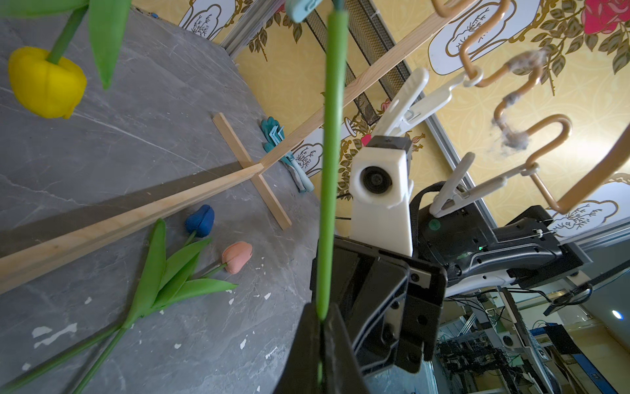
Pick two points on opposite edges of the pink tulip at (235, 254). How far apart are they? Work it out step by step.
Actual size ≈ 3.5 cm
Edges: (227, 248), (245, 263)
Size in the image = sqrt((245 - 227)^2 + (263 - 248)^2) = 23 px
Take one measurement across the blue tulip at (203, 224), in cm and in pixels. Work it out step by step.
Actual size ≈ 3.2 cm
Edges: (194, 212), (209, 232)
Size in the image = sqrt((209 - 194)^2 + (232 - 212)^2) = 25 px
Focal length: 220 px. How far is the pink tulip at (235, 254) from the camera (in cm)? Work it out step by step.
Depth = focal length * actual size / size in the image = 220 * 3.5 / 23 = 33.5 cm
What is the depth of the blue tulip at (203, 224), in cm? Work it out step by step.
Depth = focal length * actual size / size in the image = 220 * 3.2 / 25 = 28.2 cm
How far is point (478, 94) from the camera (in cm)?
60.1
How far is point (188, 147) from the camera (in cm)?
38.0
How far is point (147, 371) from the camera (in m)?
0.21
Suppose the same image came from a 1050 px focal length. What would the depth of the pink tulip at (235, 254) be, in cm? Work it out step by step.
Depth = focal length * actual size / size in the image = 1050 * 3.5 / 23 = 159.8 cm
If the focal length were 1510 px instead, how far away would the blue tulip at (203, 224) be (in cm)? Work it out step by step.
Depth = focal length * actual size / size in the image = 1510 * 3.2 / 25 = 193.3 cm
